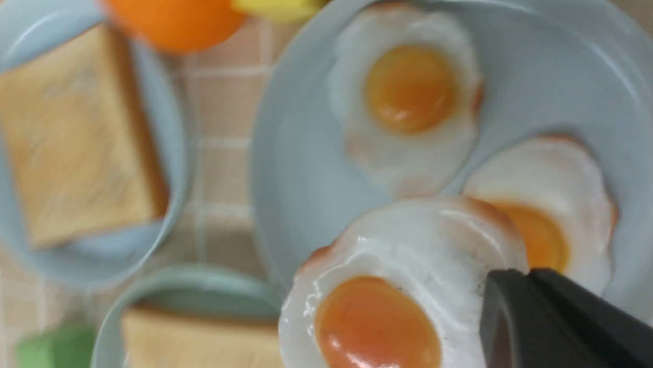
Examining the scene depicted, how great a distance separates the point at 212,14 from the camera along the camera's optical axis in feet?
0.702

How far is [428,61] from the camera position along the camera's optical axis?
19.8 cm

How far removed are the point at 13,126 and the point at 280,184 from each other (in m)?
0.178

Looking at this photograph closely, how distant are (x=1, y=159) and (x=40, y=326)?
0.395ft

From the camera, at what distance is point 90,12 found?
10.27 inches

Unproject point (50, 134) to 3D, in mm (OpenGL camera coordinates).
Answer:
(-161, 29, -280)

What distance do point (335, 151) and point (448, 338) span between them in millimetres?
132

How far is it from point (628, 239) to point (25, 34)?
34.2 centimetres

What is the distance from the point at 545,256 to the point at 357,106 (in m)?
0.101

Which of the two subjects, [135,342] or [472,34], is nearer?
[472,34]

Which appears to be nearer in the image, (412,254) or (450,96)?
(412,254)

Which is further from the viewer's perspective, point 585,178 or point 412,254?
point 585,178

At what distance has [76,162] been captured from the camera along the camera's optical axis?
27.6 centimetres

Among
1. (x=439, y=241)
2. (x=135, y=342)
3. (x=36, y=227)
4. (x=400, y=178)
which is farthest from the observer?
(x=36, y=227)

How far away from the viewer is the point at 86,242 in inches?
12.12

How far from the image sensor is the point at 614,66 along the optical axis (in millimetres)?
173

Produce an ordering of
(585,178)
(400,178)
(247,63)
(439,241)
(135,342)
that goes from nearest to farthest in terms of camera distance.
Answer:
(439,241) → (585,178) → (400,178) → (247,63) → (135,342)

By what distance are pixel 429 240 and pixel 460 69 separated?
107mm

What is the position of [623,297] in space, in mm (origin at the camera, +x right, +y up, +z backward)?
(115, -44, -181)

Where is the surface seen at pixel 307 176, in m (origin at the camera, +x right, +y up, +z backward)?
(-0.010, 0.004, -0.236)

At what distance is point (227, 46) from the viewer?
250mm

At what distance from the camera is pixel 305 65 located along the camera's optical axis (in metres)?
0.217

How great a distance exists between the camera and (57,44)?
0.292 m
